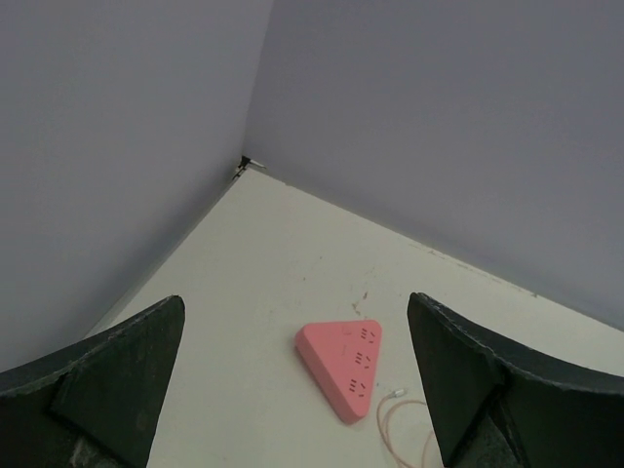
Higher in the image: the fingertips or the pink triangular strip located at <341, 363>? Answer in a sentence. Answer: The fingertips are higher in the image.
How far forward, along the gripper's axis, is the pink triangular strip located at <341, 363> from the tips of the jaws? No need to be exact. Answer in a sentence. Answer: The fingertips would come level with the pink triangular strip located at <341, 363> after a forward move of 0.13 m.
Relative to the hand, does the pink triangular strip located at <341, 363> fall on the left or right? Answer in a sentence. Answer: Relative to the end effector, the pink triangular strip located at <341, 363> falls on the right.
